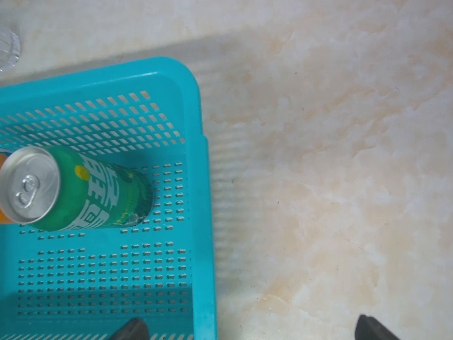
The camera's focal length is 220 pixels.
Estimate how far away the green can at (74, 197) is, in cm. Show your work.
Actual span ≈ 6.0 cm
Edge pixels: (74, 150), (75, 229)
Span in pixels = √((75 − 74)² + (229 − 150)²) = 79 px
Distance from the camera = focal length × actual span / span in pixels = 220 × 6.0 / 79 = 16.7 cm
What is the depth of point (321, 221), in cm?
24.0
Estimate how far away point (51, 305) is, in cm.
28.5
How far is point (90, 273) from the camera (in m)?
0.278
